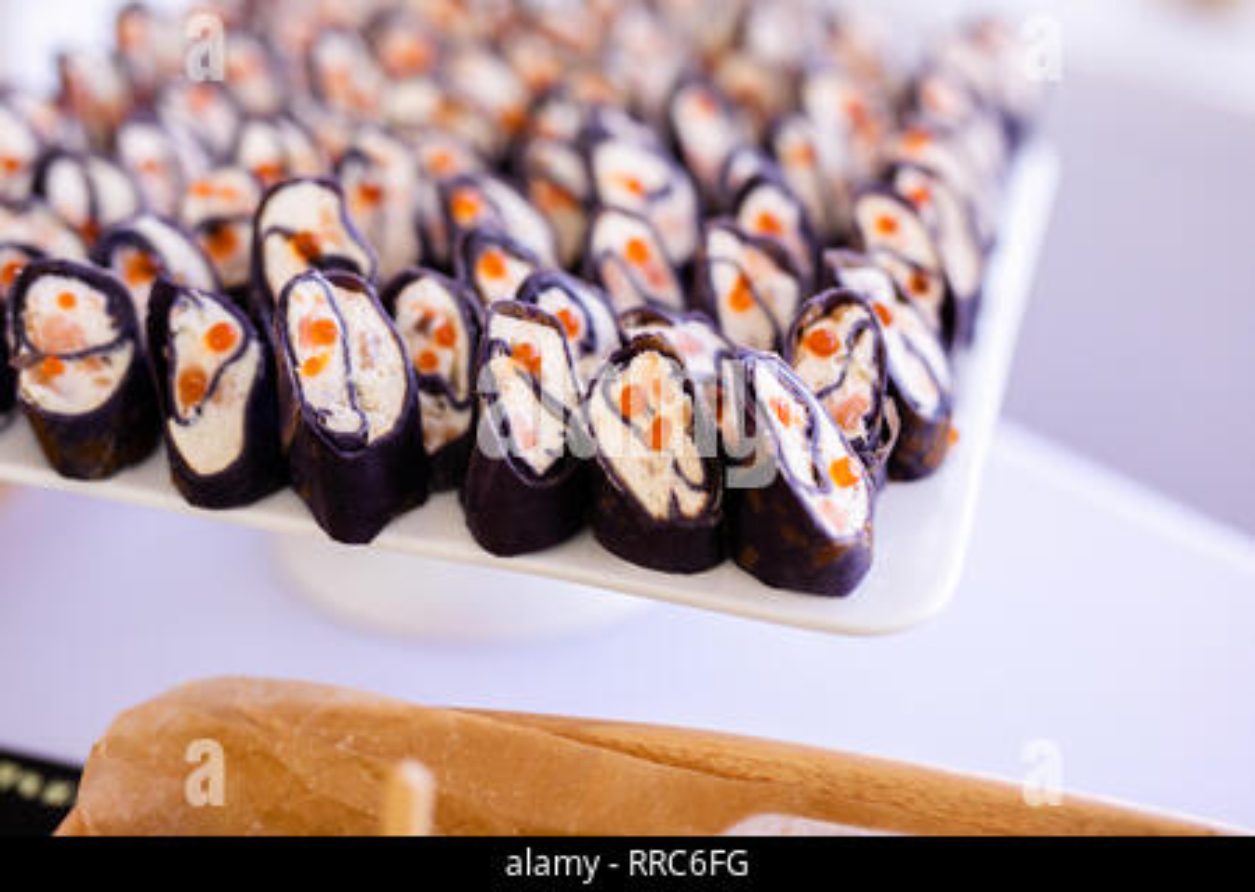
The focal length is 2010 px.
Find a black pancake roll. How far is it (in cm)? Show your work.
Position in the image: (347, 405)
Endpoints: (322, 271), (372, 539)
Span in pixels = √((372 − 322)² + (539 − 271)²) = 273 px
Physical span ≈ 6.2 cm
Distance from the camera = focal length × physical span ÷ span in pixels = 2010 × 6.2 ÷ 273 = 45.6 cm
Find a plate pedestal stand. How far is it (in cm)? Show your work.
Position in the image: (442, 595)
Endpoints: (283, 572), (645, 609)
Span in pixels = √((645 − 283)² + (609 − 572)²) = 364 px
Physical span ≈ 9.2 cm
Distance from the camera = focal length × physical span ÷ span in pixels = 2010 × 9.2 ÷ 364 = 50.8 cm
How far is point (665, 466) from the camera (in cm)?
44.6
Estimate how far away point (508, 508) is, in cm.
44.4
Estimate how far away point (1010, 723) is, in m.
0.49
